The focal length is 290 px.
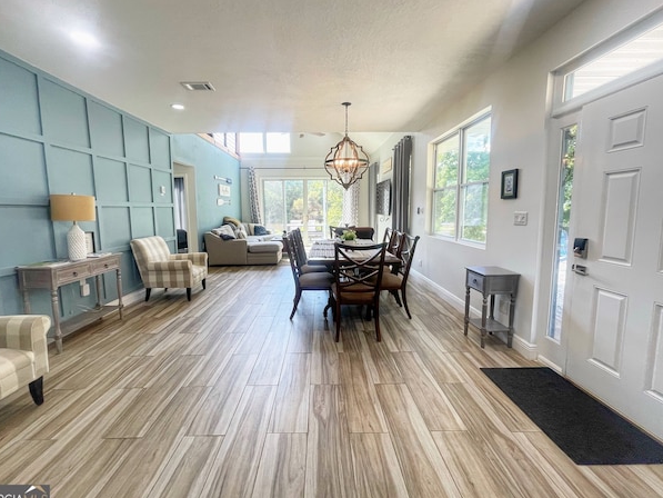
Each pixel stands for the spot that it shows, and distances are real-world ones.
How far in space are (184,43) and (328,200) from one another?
24.6 ft

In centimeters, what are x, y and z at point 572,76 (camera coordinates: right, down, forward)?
(172, -124, 212)

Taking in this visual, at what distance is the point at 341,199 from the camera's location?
31.7 ft

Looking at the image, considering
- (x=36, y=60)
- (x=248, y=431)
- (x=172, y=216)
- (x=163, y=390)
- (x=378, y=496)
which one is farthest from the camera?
(x=172, y=216)

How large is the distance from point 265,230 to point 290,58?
21.8 feet

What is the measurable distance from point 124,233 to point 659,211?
5052mm

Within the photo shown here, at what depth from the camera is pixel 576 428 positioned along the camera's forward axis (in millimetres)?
1693

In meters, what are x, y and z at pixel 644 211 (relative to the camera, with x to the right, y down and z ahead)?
(1.69, -0.20, 1.63)

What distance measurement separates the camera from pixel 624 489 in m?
1.34

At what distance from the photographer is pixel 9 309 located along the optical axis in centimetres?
238

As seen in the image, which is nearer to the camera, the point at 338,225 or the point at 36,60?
the point at 36,60

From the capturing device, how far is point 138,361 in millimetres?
2421

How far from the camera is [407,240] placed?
4.06m

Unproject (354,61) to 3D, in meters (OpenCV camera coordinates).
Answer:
(0.20, -1.65, 2.56)

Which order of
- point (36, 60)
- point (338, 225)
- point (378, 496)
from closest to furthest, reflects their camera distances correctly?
point (378, 496)
point (36, 60)
point (338, 225)

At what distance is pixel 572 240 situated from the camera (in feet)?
6.78

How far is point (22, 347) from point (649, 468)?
342 centimetres

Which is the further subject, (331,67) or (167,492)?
(331,67)

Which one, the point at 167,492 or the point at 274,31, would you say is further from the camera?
the point at 274,31

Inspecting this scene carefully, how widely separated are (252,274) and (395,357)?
405 centimetres

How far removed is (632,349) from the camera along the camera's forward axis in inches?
67.2

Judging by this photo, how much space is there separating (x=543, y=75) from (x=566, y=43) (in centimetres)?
23

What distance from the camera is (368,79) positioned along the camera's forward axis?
2.94 m
